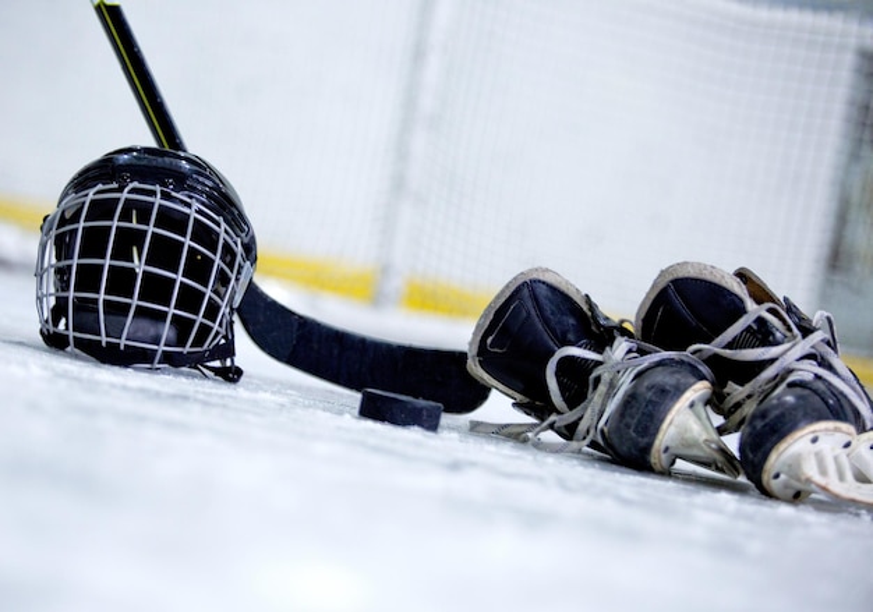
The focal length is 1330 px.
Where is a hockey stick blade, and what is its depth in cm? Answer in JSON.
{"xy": [360, 356], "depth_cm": 149.7}
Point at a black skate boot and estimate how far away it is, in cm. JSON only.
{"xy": [593, 379], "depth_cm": 125.2}
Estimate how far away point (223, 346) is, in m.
1.325
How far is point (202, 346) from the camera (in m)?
1.291
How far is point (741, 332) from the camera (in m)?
1.240
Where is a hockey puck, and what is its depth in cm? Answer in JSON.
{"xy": [399, 409], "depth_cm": 123.4}
